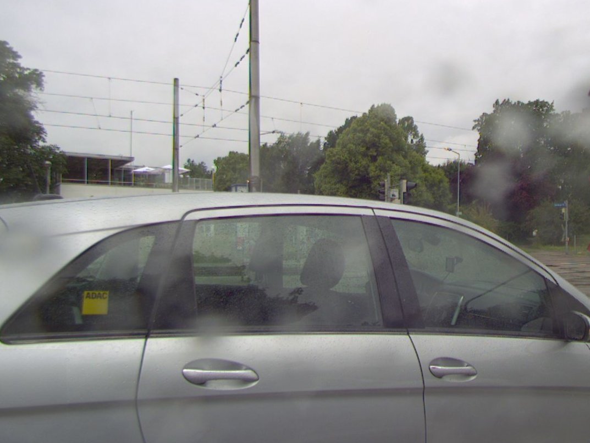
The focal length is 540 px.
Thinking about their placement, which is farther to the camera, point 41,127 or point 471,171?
point 471,171

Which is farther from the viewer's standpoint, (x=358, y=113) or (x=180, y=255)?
(x=358, y=113)

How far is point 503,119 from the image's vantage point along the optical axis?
245 feet

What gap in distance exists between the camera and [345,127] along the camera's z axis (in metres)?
65.3

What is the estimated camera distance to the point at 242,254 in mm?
2030

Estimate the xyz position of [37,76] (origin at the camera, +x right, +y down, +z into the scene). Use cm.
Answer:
(-2402, -1322, 5547)

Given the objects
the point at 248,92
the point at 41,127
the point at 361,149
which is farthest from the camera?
the point at 361,149

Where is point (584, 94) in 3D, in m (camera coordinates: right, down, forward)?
(4.58, -1.94, 8.00)

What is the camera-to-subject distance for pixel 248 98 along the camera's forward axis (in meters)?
17.2

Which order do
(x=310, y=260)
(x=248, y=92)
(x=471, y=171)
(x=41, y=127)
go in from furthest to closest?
(x=471, y=171), (x=41, y=127), (x=248, y=92), (x=310, y=260)

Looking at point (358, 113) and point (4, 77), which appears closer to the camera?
point (4, 77)

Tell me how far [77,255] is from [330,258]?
89 centimetres

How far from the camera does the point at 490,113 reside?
75139 millimetres

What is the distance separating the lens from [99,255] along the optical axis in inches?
71.7

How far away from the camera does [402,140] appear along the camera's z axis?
6527 cm

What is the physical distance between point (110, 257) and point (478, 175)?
188 ft

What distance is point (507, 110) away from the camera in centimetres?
7512

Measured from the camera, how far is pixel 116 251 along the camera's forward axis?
1852 millimetres

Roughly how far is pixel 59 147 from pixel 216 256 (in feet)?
160

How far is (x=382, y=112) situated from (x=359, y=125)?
3218mm

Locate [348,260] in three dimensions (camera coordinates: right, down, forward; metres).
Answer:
(0.22, 0.15, 2.15)

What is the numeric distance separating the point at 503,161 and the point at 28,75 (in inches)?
1862

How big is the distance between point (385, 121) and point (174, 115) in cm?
3985
